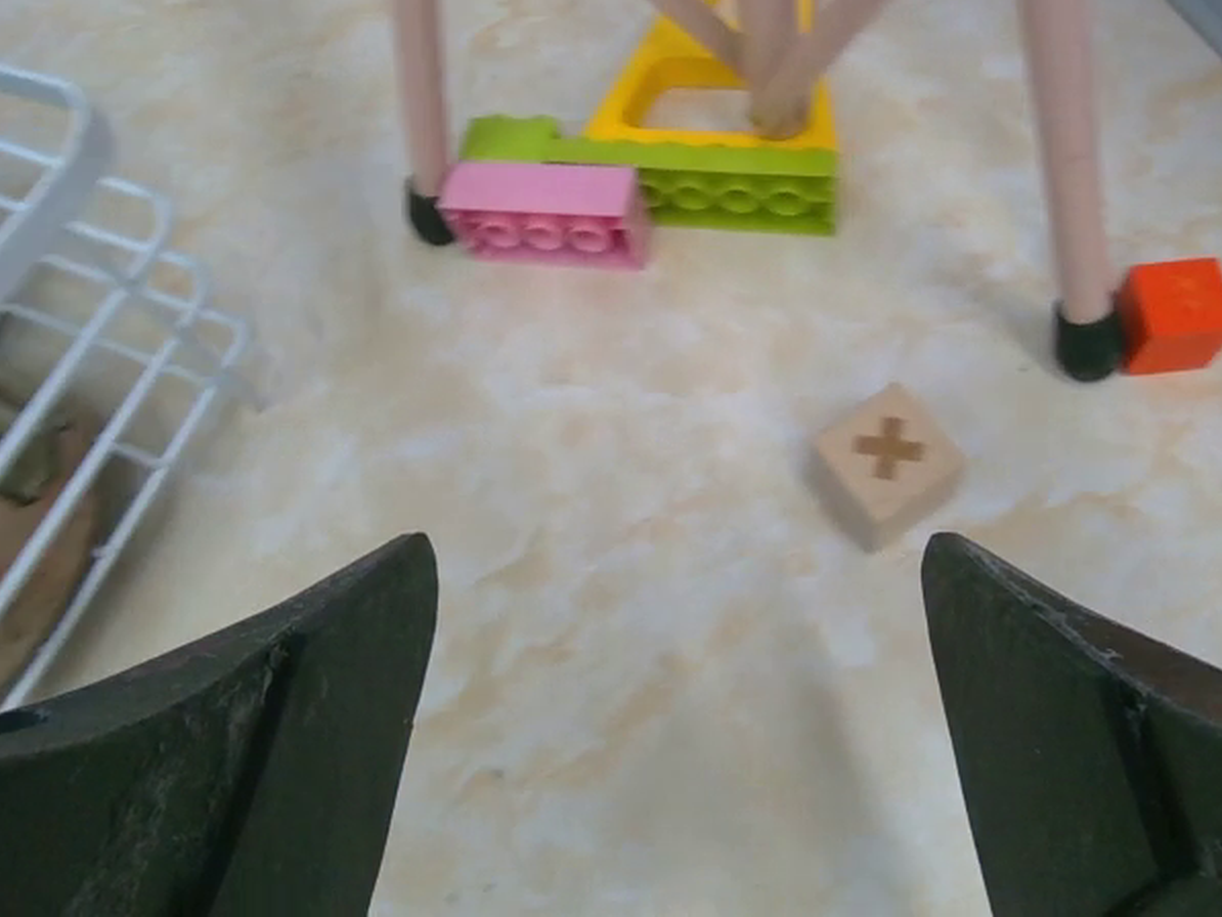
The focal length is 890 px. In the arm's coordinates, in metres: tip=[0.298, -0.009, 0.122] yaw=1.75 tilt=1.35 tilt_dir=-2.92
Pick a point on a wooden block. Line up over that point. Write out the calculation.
Wooden block: at (887, 461)
Spot straight below the gripper: (752, 685)
Gap right in the picture ≈ 0.041 m
Gap up in the picture ≈ 0.051 m
Picture right, in the arm's axes = (cos(yaw), sin(yaw)) = (cos(1.75), sin(1.75)) = (-0.178, 0.984)
Picture up, in the arm's axes = (-sin(yaw), cos(yaw)) = (-0.984, -0.178)
Move = gap right × picture right + gap up × picture up = 0.041 × (-0.178, 0.984) + 0.051 × (-0.984, -0.178) = (-0.057, 0.031) m
Target = tip + move = (0.298, -0.009) + (-0.057, 0.031) = (0.241, 0.022) m
Distance to move = √((-0.057)² + 0.031²) = 0.065 m
Lined up to begin with (within 0.02 m)? 0.065 ≥ 0.02, so no
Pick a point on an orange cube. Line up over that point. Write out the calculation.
Orange cube: at (1177, 301)
Spot straight below the gripper: (752, 685)
Gap right in the picture ≈ 0.126 m
Gap up in the picture ≈ 0.097 m
Picture right, in the arm's axes = (cos(yaw), sin(yaw)) = (cos(1.75), sin(1.75)) = (-0.178, 0.984)
Picture up, in the arm's axes = (-sin(yaw), cos(yaw)) = (-0.984, -0.178)
Move = gap right × picture right + gap up × picture up = 0.126 × (-0.178, 0.984) + 0.097 × (-0.984, -0.178) = (-0.118, 0.107) m
Target = tip + move = (0.298, -0.009) + (-0.118, 0.107) = (0.180, 0.098) m
Distance to move = √((-0.118)² + 0.107²) = 0.159 m
Lined up to begin with (within 0.02 m)? 0.159 ≥ 0.02, so no
